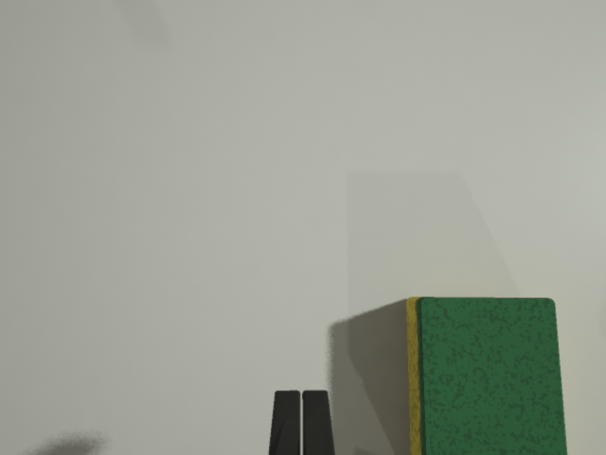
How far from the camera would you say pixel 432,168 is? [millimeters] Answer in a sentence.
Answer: Along the camera's viewing axis, pixel 432,168 is 241mm out.
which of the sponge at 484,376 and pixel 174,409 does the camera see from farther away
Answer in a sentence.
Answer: Measured from the camera, the farther of the sponge at 484,376 and pixel 174,409 is pixel 174,409.
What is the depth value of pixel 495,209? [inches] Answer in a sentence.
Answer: From where the picture was taken, pixel 495,209 is about 9.3in away.
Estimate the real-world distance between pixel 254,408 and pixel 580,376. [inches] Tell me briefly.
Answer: Straight-line distance, pixel 254,408 to pixel 580,376: 6.6in.
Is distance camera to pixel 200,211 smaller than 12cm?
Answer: No
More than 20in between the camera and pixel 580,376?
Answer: No
